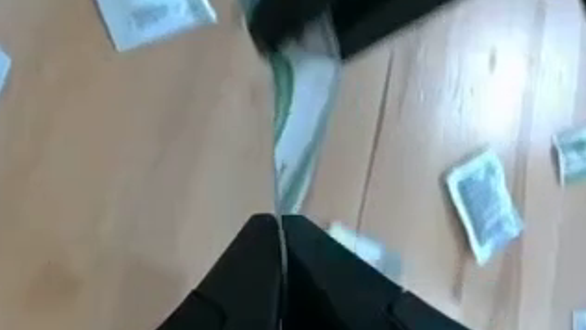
Prompt: Could you check if the spot at pixel [546, 28] is closer to the camera than 35 cm?
Response: no

Prompt: What's the z-distance of the spot at pixel [229, 104] from the camera, in cm?
Response: approx. 27.5 cm

Prompt: From the camera, how far is the spot at pixel [536, 12], in cm?
Response: approx. 43.0 cm

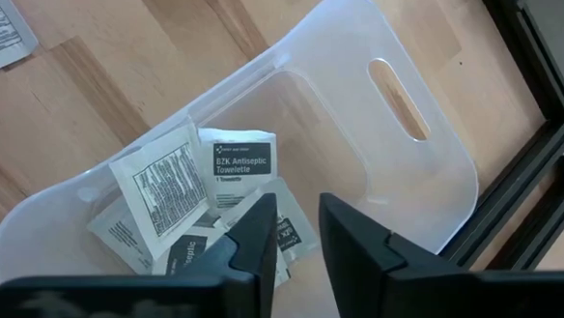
Prompt: Could you check if the spot at pixel [102, 245] is closer to the camera than 11 cm?
Response: no

Prompt: What's the z-distance of the spot at pixel [408, 168] from the camera, in cm?
Response: approx. 21.1 cm

Prompt: From the camera, how far is the spot at pixel [434, 143], in cm?
Response: approx. 18.4 cm

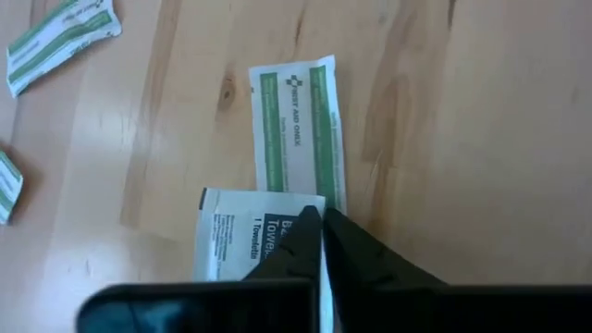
Prompt: Could you check if the spot at pixel [173, 221] is closer to the camera than 8 cm?
Response: no

Prompt: What's the z-distance of the spot at pixel [460, 88] from the camera, in cm?
Response: approx. 7.5 cm

Prompt: From the camera, how far is the spot at pixel [495, 51], in cm?
Response: approx. 7.3 cm

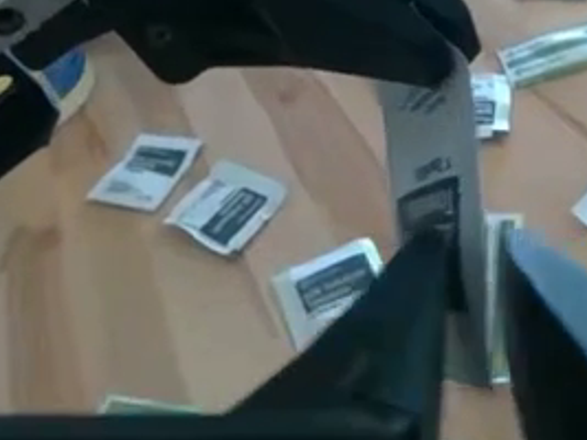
Prompt: Could you check if the spot at pixel [25, 137] is closer to the camera than 13 cm?
Response: no

Prompt: What's the z-distance of the spot at pixel [71, 168] from the camera, in cm?
Response: approx. 48.0 cm

Prompt: From the camera, how far is the spot at pixel [447, 135], in cm?
Response: approx. 10.7 cm

